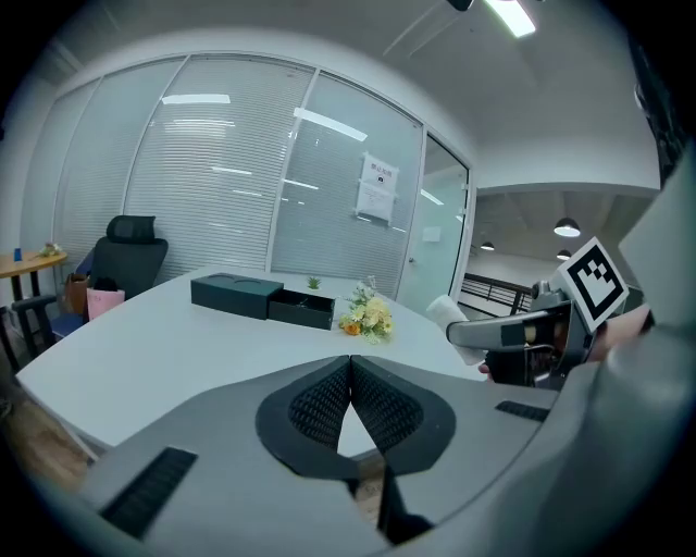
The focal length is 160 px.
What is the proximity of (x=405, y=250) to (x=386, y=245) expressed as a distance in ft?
0.72

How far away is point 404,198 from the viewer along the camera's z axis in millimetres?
1337

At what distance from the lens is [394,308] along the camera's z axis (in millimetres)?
703

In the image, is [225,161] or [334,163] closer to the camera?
[225,161]

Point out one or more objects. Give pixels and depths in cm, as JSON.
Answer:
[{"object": "box", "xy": [237, 295], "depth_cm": 37.8}, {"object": "white roll", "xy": [445, 312], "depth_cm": 16.8}]

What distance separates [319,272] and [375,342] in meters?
0.84

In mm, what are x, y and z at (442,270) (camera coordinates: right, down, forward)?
(1156, -88, 1886)

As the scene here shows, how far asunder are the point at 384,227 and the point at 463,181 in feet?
5.38

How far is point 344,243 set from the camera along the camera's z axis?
3.927ft

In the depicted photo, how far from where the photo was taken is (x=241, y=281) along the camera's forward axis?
459 millimetres

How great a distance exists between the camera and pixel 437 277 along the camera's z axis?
187.7 cm

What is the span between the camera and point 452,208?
1.79m

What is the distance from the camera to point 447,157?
5.198 feet

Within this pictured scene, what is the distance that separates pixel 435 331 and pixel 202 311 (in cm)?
71.0

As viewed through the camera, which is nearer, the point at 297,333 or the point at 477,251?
the point at 297,333

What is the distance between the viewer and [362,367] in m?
0.09

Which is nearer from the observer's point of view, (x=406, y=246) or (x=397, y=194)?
(x=397, y=194)

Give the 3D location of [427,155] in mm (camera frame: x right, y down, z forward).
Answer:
(865, -1346, 1457)
